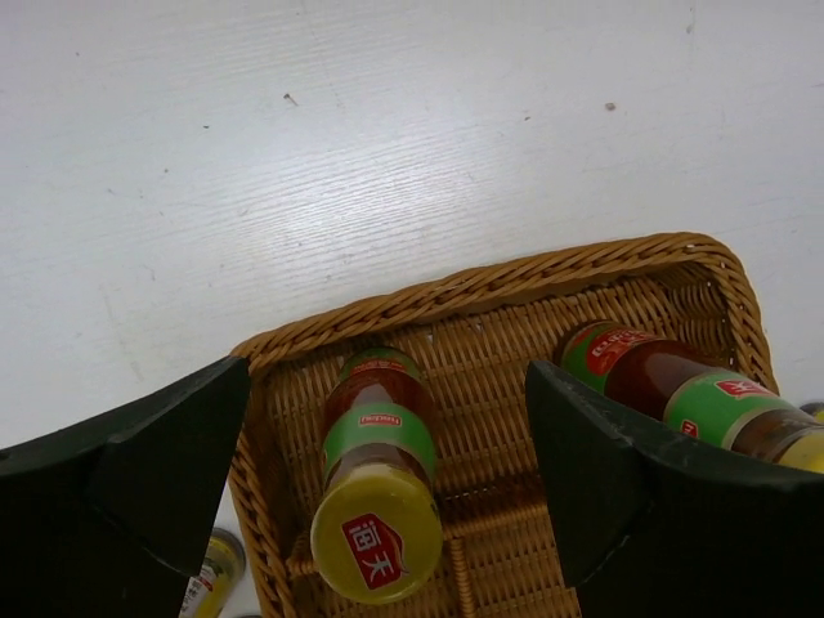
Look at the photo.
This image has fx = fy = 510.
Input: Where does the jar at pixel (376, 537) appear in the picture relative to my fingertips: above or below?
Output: Below
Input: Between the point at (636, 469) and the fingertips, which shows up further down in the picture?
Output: The point at (636, 469)
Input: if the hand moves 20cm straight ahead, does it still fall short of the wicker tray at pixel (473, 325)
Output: No
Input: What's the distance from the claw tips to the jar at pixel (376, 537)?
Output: 4.6cm
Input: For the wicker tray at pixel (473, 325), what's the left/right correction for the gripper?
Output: 4.8cm right
